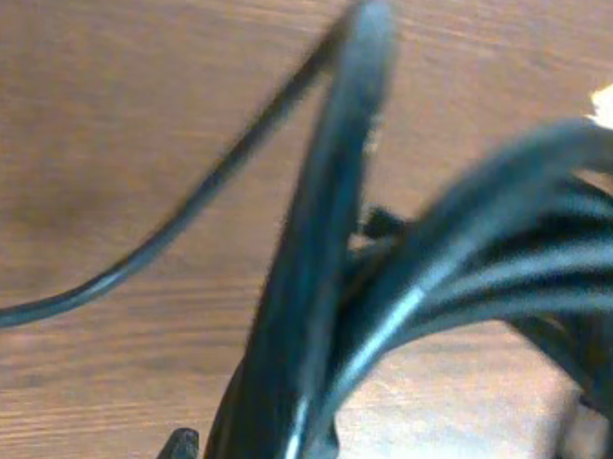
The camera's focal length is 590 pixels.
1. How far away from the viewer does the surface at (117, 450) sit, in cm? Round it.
approximately 23 cm
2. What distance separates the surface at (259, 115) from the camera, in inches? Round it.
approximately 11 in
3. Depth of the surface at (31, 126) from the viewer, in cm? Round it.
approximately 24 cm
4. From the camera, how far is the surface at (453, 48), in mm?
approximately 356 mm
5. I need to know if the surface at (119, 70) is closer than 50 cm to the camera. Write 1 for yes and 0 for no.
1
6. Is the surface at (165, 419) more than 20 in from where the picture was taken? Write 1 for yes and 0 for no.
0
